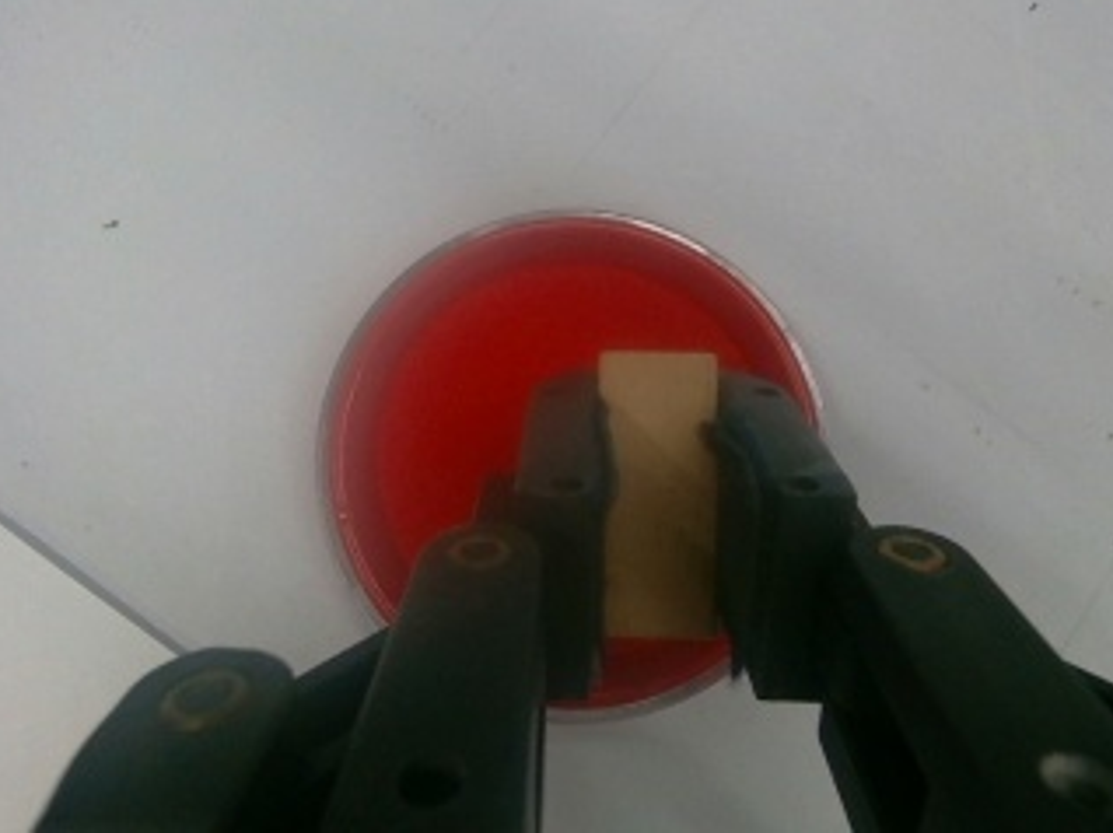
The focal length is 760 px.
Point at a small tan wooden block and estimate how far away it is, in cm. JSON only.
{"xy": [656, 386], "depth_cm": 9.4}
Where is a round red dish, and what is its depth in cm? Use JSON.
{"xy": [551, 288], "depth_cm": 12.3}
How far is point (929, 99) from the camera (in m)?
0.147
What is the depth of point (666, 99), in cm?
14.3
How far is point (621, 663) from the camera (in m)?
0.104
